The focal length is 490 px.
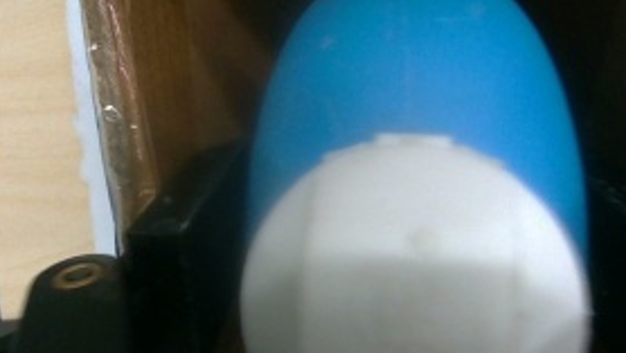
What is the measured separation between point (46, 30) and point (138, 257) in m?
0.263

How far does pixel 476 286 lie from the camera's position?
5.7 centimetres

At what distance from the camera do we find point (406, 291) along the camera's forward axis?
5.8cm

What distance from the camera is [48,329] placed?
2.41 inches

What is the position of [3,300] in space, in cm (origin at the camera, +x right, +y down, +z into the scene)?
(-18.6, 7.4, 30.7)

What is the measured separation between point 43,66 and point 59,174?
0.203 ft

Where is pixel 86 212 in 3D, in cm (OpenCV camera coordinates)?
(-12.8, 2.0, 28.6)

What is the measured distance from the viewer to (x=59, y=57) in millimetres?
281

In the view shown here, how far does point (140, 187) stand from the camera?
0.257ft

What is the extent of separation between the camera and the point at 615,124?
3.96 inches

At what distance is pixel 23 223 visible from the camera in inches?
11.71

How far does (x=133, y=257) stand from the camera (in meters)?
0.070

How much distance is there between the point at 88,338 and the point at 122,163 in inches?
1.19

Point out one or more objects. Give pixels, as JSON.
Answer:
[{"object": "blue-and-white bottle", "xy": [417, 216]}, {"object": "open cardboard box", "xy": [208, 34]}]

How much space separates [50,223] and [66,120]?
2.41 inches
